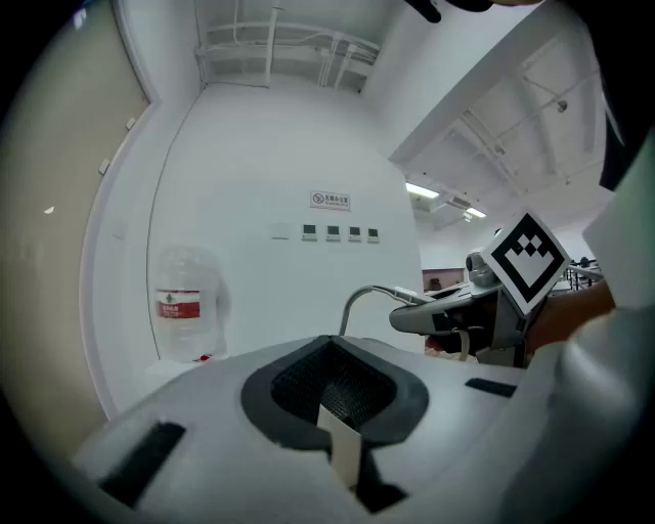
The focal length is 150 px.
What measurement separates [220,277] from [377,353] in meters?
0.82

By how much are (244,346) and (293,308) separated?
0.32 metres

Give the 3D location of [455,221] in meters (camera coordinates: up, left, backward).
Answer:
(1.168, -3.745, -3.498)

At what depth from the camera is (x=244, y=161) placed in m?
0.81

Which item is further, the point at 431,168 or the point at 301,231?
the point at 431,168

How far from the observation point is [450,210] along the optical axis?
3189mm

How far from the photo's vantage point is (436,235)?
3.86 metres

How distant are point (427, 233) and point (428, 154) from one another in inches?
86.89

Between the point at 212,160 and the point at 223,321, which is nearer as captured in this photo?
the point at 223,321

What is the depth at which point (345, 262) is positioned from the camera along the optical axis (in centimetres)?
86.3

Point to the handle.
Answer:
[351, 298]

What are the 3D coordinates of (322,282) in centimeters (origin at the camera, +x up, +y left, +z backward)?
(-10.8, 0.3, -81.4)

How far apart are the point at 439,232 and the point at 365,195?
14.237 ft

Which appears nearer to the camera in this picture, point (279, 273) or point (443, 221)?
point (279, 273)

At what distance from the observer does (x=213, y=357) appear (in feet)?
1.63

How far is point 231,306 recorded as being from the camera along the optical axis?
0.68 meters

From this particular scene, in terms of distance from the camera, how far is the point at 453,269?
4.15 metres

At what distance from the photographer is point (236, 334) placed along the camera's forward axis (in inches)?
26.21
